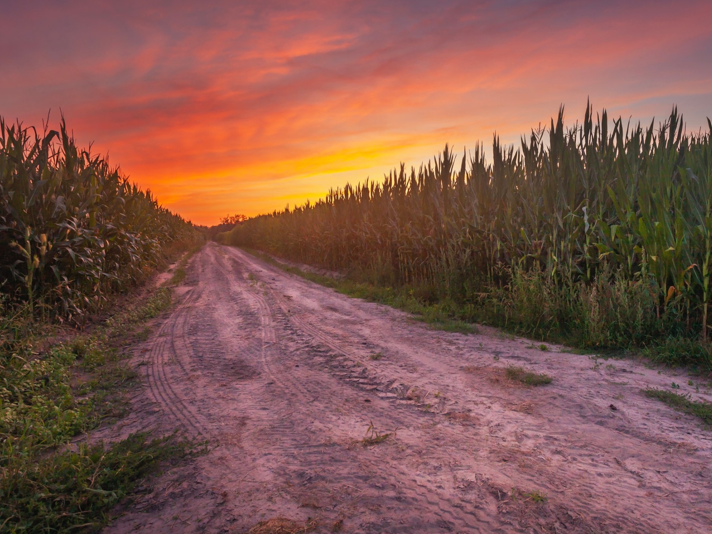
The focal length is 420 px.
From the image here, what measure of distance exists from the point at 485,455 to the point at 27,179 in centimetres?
753

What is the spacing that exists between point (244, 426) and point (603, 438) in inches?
115

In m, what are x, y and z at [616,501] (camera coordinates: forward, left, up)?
(2.37, -1.55, -1.39)

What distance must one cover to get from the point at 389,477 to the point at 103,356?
481 cm

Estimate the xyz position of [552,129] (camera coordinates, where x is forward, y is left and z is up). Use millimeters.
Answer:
(8035, -3825, 2652)

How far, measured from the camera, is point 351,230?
17.5 metres

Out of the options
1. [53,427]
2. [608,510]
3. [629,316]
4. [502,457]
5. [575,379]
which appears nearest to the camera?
[608,510]

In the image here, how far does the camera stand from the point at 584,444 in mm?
3035

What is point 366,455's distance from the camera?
9.83ft

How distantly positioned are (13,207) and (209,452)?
17.7 ft

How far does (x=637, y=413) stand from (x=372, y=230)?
38.9 ft

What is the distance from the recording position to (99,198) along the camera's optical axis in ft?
30.2

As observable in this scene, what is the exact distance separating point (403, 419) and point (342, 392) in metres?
0.89

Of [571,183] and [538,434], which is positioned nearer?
[538,434]

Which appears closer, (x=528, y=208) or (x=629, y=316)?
(x=629, y=316)

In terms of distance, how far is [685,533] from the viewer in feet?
6.84

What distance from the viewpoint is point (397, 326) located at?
734 centimetres

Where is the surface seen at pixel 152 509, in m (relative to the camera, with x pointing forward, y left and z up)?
(2.53, 1.22, -1.47)

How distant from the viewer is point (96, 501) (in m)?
2.58

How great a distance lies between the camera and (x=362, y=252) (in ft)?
54.1

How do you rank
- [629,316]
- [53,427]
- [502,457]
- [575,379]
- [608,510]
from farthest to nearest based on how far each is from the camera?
1. [629,316]
2. [575,379]
3. [53,427]
4. [502,457]
5. [608,510]

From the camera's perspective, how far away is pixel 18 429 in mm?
3554

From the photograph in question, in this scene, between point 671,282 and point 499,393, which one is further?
point 671,282
